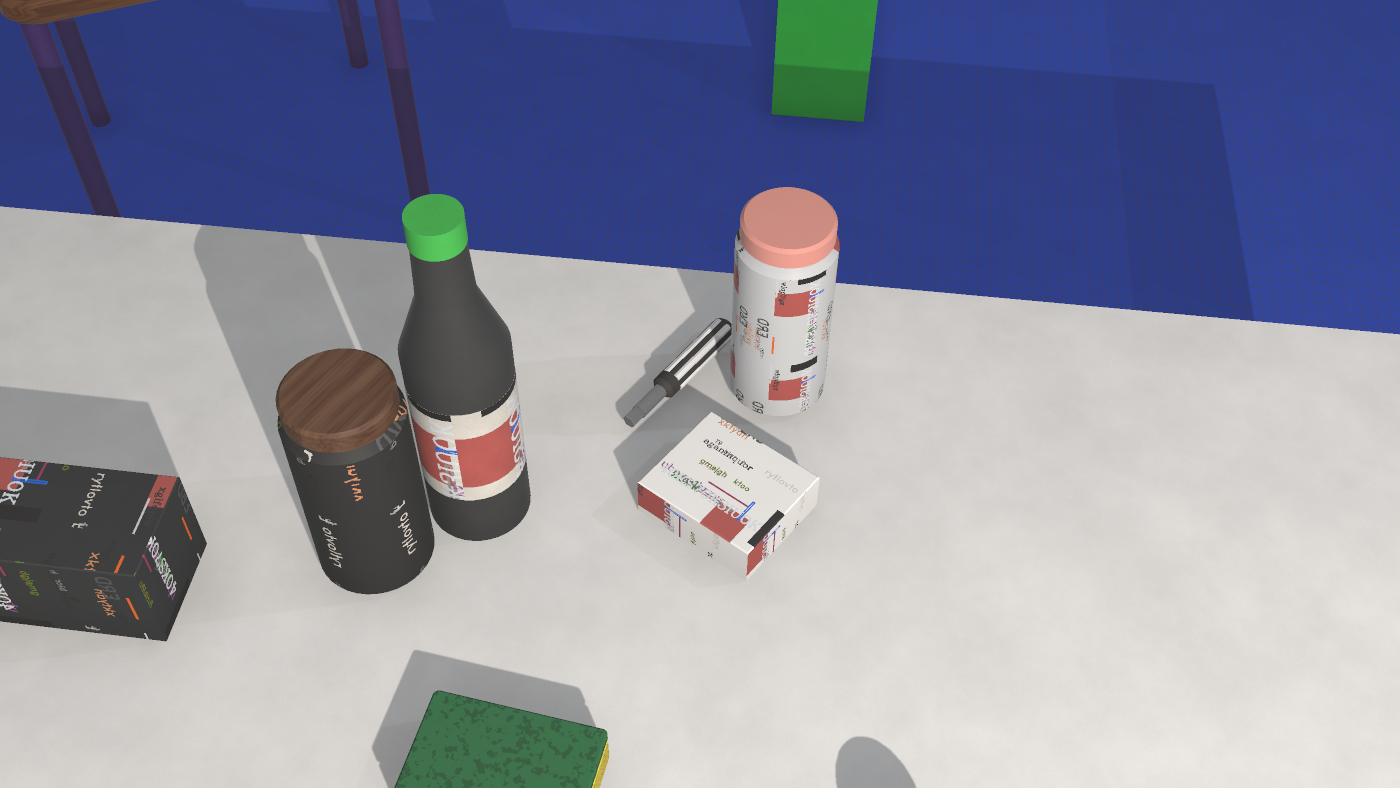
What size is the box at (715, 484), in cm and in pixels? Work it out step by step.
True span ≈ 8.6 cm
Opposite edges: (668, 453), (789, 533)
Span in the image = √((789 - 668)² + (533 - 453)²) = 145 px
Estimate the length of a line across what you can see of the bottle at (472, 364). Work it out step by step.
True span ≈ 5.8 cm
Opposite edges: (402, 374), (513, 359)
Span in the image = √((513 - 402)² + (374 - 359)²) = 112 px
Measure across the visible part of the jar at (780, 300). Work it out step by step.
True span ≈ 5.8 cm
Opposite edges: (733, 298), (832, 304)
Span in the image = √((832 - 733)² + (304 - 298)²) = 99 px
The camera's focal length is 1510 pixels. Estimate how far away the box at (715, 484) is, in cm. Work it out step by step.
Distance from the camera = focal length · true span / span in the image = 1510 · 8.6 / 145 = 89.6 cm
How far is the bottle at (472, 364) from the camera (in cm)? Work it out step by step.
Distance from the camera = focal length · true span / span in the image = 1510 · 5.8 / 112 = 78.2 cm
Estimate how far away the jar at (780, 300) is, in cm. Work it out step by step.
Distance from the camera = focal length · true span / span in the image = 1510 · 5.8 / 99 = 88.5 cm
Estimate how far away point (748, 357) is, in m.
0.912
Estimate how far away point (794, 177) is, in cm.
212.4
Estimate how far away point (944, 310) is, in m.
1.012
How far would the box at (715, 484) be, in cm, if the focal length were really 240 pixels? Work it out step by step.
Distance from the camera = focal length · true span / span in the image = 240 · 8.6 / 145 = 14.2 cm
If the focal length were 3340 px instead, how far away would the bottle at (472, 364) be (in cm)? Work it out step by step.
Distance from the camera = focal length · true span / span in the image = 3340 · 5.8 / 112 = 173.0 cm
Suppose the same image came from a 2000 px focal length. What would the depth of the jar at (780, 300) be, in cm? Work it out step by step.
Distance from the camera = focal length · true span / span in the image = 2000 · 5.8 / 99 = 117.2 cm
